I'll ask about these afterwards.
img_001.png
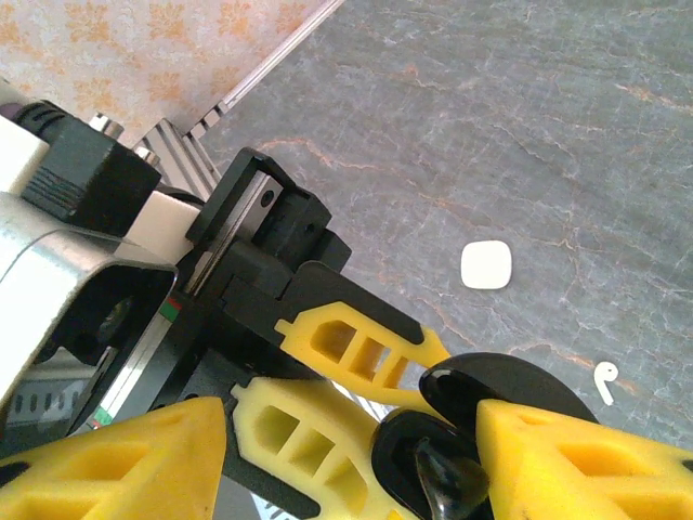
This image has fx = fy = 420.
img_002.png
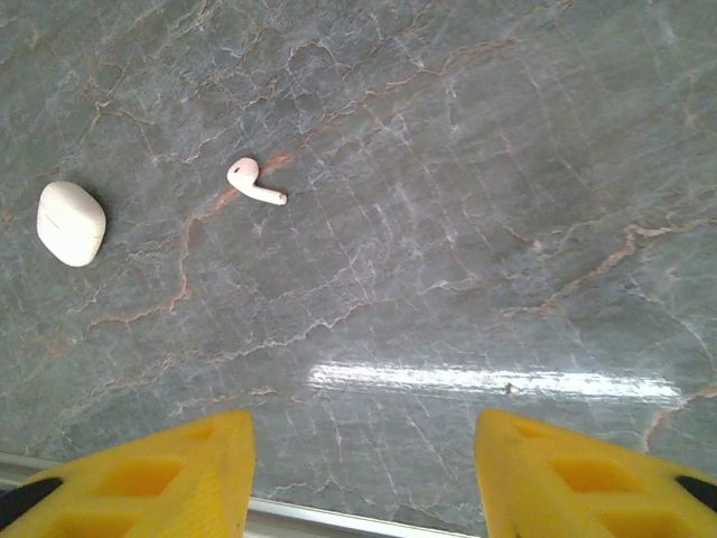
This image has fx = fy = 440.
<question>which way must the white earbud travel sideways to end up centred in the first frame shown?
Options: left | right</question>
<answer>left</answer>
